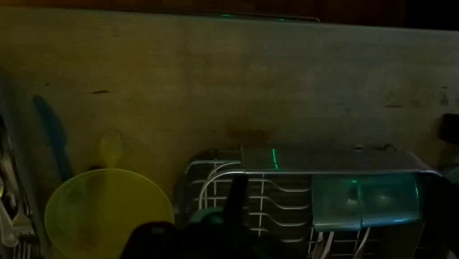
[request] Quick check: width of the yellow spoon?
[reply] 36 millimetres.
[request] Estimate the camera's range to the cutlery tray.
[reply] 422 millimetres.
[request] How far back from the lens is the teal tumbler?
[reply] 470 millimetres.
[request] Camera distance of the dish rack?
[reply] 481 millimetres.
